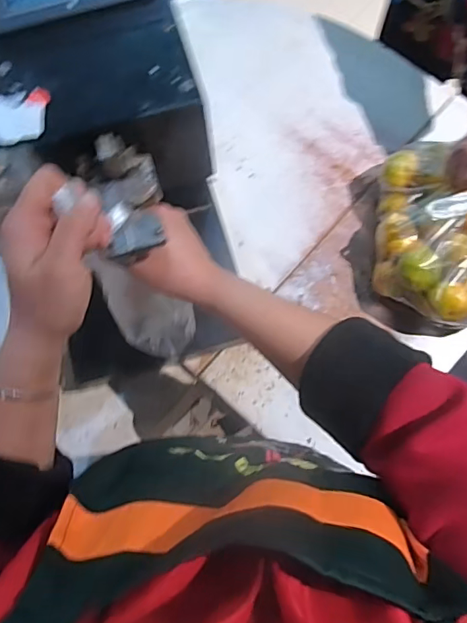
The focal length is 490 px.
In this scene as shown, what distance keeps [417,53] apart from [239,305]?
776mm

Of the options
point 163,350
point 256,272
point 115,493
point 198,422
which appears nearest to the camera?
point 115,493

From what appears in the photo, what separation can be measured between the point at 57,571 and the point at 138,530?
50 millimetres

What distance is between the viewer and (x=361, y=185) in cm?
75.5

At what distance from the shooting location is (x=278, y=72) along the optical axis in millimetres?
805

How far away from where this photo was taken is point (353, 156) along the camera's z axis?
0.763m

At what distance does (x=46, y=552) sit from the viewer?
11.36 inches

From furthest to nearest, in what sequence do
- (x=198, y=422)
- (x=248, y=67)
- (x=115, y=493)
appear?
(x=198, y=422) → (x=248, y=67) → (x=115, y=493)

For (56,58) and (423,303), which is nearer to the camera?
(56,58)

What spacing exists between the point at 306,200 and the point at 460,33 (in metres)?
0.295

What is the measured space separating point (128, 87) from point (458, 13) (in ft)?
1.582

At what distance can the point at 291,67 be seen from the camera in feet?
2.641

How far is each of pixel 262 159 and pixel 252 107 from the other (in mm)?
100

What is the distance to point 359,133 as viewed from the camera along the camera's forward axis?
76.9 cm

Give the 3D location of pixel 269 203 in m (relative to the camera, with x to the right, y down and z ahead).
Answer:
(0.057, -0.171, 0.754)

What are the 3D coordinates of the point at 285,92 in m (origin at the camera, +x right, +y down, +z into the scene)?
(0.088, -0.370, 0.797)

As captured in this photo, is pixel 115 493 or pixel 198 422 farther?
pixel 198 422

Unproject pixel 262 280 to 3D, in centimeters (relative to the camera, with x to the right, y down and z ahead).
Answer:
(4.5, -5.0, 73.0)

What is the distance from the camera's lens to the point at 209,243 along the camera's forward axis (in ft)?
2.294

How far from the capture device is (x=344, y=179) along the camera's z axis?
75.9 cm

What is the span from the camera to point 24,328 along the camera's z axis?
1.092ft

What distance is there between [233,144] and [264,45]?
20.1cm

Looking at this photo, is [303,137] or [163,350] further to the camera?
[303,137]
